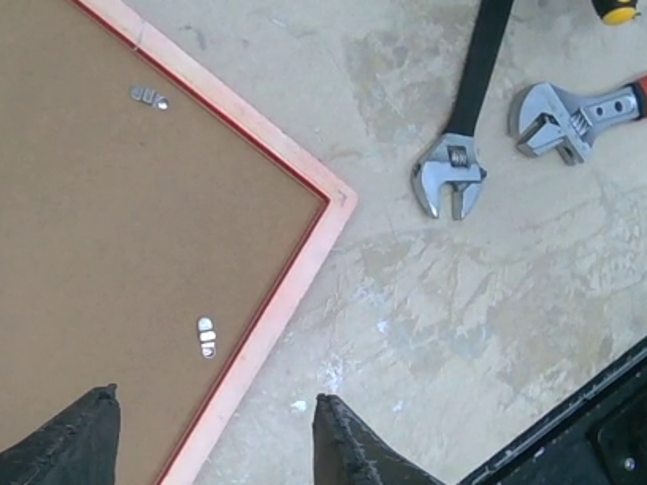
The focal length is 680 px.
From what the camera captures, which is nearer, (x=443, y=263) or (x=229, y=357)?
(x=229, y=357)

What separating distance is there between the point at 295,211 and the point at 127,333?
0.12 metres

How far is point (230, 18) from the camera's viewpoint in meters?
0.42

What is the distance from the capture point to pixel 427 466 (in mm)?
453

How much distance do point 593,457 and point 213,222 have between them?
34.4cm

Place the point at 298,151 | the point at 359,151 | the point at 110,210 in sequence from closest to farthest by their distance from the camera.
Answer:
the point at 110,210 < the point at 298,151 < the point at 359,151

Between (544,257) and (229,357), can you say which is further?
(544,257)

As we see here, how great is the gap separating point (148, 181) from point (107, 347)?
0.314 ft

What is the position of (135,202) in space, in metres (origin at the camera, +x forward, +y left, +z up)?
(0.372, 0.105, 0.022)

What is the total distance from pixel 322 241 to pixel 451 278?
108mm

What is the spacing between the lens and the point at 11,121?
0.35 m

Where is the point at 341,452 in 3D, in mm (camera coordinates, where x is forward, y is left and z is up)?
(106, -3, -33)

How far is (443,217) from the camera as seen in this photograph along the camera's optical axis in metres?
0.48

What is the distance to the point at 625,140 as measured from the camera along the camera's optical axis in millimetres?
564

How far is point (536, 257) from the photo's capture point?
512 mm

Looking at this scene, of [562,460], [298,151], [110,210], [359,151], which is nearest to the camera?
[110,210]

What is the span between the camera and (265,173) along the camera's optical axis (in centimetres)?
41.0

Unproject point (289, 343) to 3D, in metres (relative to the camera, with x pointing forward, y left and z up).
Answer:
(0.415, 0.022, -0.062)

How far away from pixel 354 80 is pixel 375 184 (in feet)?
0.23

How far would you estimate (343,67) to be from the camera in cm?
45.0

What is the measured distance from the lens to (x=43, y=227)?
13.60 inches

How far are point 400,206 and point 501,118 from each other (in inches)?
4.34

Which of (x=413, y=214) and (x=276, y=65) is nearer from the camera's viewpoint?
(x=276, y=65)
